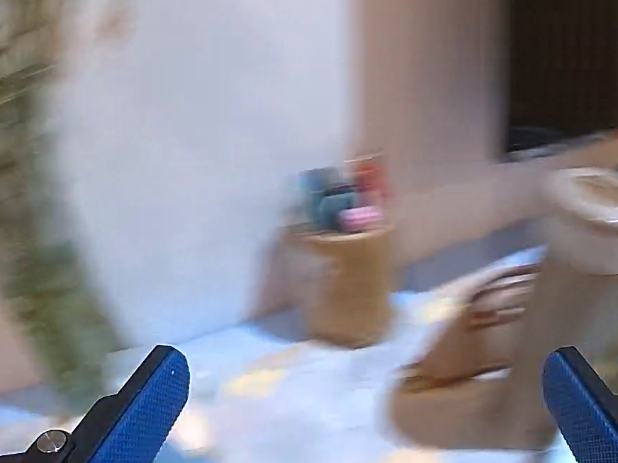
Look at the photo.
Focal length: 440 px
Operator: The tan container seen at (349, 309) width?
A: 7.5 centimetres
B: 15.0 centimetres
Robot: A
